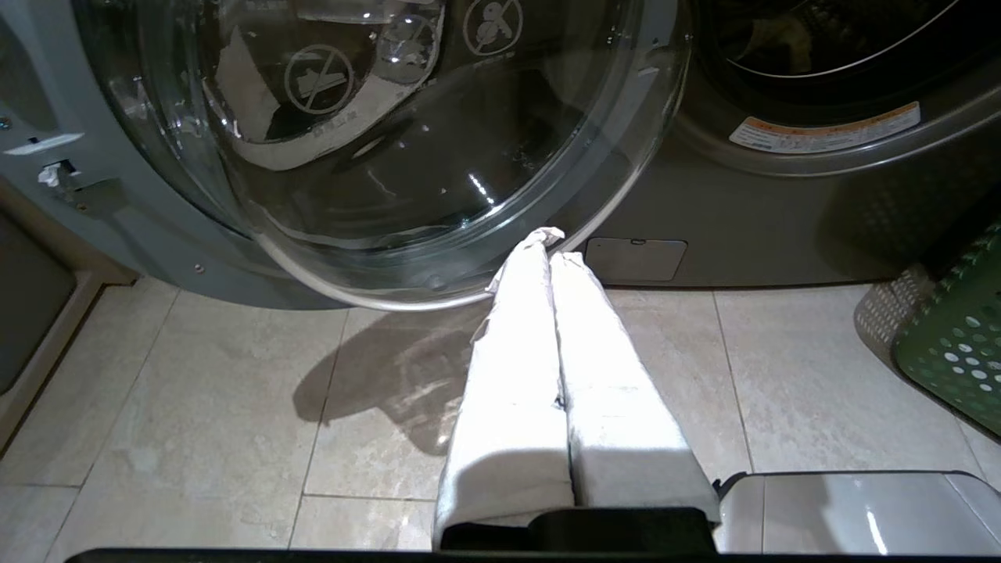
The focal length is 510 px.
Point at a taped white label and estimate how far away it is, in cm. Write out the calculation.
Pixel: (769, 138)
Edge pixels: (730, 139), (919, 122)
Size in the image = √((919 − 730)² + (139 − 122)²) = 190 px
Physical size ≈ 24.5 cm
Distance from the camera = focal length × physical size ÷ size in the image = 510 × 24.5 ÷ 190 = 65.8 cm
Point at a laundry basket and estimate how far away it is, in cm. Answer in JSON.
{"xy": [947, 350], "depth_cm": 73.0}
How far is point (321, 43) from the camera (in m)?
0.36
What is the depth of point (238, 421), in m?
0.80
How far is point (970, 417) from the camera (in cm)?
76.8
